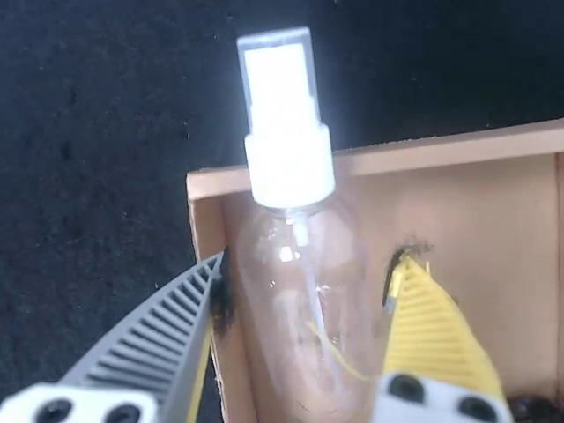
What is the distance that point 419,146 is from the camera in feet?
0.38

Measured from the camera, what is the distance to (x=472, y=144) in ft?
0.37

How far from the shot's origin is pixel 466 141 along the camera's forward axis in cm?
11.4

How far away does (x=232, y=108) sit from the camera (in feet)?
0.55

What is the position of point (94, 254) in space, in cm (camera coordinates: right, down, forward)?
(-7.9, 2.1, 18.0)

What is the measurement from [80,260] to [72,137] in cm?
5.4

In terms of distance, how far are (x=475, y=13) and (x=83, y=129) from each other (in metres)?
0.17

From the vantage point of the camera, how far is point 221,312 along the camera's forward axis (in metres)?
0.12

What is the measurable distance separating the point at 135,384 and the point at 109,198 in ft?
0.36

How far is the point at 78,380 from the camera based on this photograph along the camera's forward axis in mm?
80

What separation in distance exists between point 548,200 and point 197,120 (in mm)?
154

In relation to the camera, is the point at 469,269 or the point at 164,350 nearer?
the point at 164,350

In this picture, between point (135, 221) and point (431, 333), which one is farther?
point (135, 221)

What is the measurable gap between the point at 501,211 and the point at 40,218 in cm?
20.2

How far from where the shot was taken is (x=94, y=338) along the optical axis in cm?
18.7

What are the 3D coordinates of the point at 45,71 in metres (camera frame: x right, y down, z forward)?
(-0.093, -0.055, 0.166)

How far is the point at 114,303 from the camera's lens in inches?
7.25

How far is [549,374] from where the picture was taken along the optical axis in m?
0.19

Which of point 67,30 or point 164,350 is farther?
point 67,30

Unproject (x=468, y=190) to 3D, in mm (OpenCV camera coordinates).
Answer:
(85, -7, 174)
